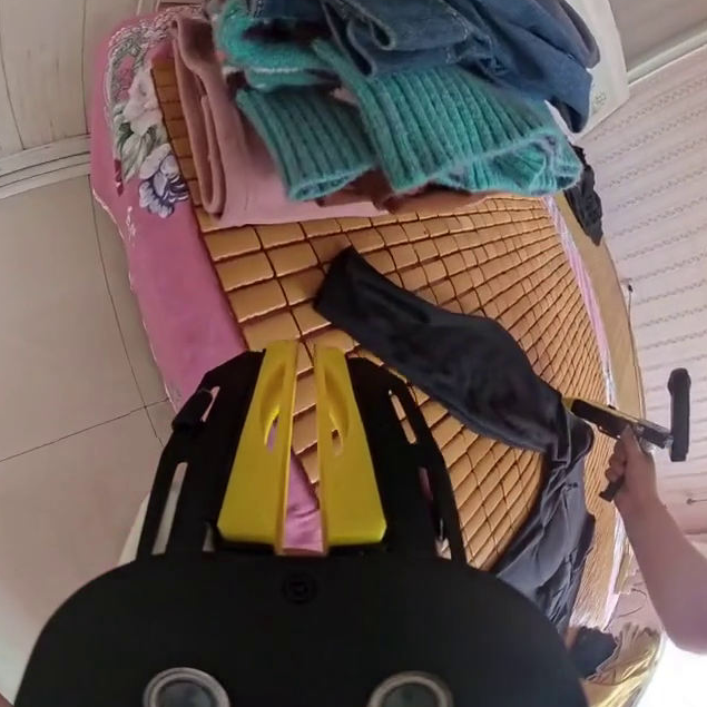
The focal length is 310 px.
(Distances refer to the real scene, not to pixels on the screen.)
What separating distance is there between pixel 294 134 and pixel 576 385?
2.424 feet

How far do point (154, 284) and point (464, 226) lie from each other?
425 millimetres

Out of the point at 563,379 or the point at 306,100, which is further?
the point at 563,379

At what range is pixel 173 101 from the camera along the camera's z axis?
21.5cm

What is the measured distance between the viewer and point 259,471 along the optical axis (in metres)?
0.071

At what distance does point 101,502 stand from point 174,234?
0.736 meters

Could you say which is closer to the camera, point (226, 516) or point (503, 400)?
point (226, 516)

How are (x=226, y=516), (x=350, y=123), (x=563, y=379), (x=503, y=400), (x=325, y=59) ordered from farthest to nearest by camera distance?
1. (x=563, y=379)
2. (x=503, y=400)
3. (x=350, y=123)
4. (x=325, y=59)
5. (x=226, y=516)

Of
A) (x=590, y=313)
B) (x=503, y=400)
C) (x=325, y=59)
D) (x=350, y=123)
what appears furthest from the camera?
(x=590, y=313)

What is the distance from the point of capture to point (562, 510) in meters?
0.444

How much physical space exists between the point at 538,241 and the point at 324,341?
646 mm

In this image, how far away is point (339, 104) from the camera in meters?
0.177

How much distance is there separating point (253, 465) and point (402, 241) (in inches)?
12.92

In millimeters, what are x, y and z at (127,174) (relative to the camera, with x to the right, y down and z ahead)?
(-215, -176, 222)

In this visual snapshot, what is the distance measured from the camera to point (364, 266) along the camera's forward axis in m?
0.294

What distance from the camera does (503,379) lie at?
15.71 inches

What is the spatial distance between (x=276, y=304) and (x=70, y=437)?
28.35 inches

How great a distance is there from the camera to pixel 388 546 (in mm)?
61

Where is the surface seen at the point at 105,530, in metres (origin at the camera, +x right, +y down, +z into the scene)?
(-0.594, 0.451, 0.544)

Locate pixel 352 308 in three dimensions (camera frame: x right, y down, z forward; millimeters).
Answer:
(-1, -39, 276)

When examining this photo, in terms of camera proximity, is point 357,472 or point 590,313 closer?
point 357,472

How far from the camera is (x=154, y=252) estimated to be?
0.230m

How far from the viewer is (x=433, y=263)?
0.375 meters
